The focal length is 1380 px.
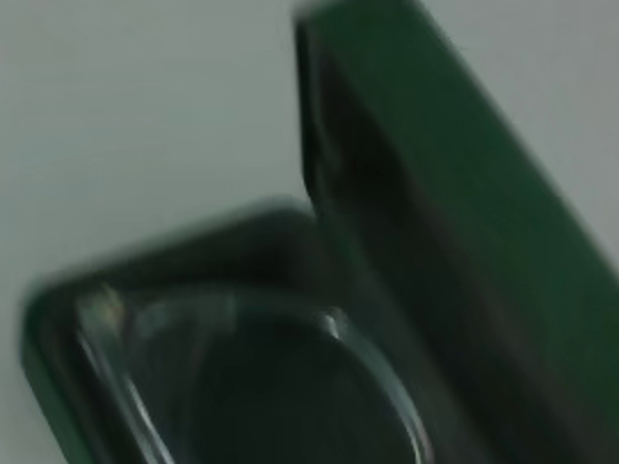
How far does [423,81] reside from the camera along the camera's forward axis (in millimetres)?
217

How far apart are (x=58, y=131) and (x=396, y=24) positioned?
106 mm

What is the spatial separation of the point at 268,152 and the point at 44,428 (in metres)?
0.087

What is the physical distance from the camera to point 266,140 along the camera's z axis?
1.034ft

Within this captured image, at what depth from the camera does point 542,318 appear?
0.201m

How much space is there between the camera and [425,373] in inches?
9.97

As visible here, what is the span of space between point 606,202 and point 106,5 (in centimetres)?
12.6

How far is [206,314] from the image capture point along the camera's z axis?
259mm

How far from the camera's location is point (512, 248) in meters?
0.206

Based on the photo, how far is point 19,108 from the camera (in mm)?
303

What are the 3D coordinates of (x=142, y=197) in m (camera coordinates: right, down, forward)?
(-0.036, -0.008, 0.297)

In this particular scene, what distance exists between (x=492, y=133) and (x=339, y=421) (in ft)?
0.219

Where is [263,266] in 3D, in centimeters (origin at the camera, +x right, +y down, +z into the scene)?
(-0.9, 0.7, 27.1)

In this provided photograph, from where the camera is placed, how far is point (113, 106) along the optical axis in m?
0.310

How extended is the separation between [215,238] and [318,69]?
0.056m

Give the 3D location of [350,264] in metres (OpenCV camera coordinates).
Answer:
(0.008, 0.006, 0.265)

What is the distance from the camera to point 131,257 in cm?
26.7
